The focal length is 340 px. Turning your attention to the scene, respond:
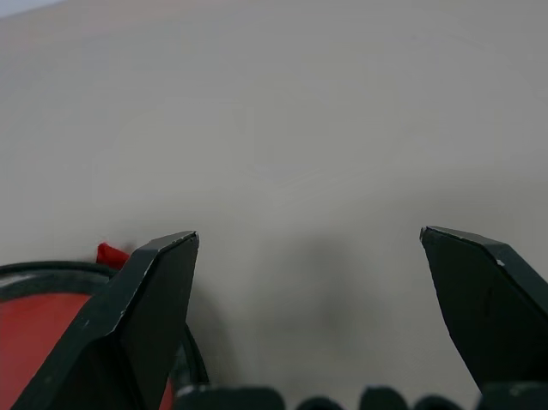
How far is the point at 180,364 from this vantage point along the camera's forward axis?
12.3cm

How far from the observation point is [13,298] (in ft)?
0.56

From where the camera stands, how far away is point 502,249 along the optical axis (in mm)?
74

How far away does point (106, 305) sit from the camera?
0.06 m

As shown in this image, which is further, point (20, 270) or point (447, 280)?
point (20, 270)

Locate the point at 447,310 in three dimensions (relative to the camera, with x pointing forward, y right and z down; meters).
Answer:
(0.088, 0.045, 0.027)

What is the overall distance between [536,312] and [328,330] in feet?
0.29

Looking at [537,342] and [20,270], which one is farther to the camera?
[20,270]

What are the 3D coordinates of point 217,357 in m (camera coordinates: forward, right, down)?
(0.147, -0.025, 0.067)

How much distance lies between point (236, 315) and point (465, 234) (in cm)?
10.4

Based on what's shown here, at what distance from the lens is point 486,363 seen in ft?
0.24

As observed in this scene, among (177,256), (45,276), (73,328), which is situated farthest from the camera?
(45,276)

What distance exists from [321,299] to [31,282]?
14.6 cm

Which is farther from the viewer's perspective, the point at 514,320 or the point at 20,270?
the point at 20,270

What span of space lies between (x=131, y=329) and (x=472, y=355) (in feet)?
0.24

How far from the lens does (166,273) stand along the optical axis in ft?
0.25

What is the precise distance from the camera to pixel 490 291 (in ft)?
0.23

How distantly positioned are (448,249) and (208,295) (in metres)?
0.11

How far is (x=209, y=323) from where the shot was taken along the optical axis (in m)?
0.15

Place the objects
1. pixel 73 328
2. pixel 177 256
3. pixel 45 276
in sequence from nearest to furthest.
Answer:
pixel 73 328
pixel 177 256
pixel 45 276

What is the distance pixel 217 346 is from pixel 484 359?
0.11 m

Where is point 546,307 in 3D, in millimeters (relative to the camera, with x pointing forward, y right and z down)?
(61, 49, 18)

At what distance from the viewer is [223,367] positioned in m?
0.14
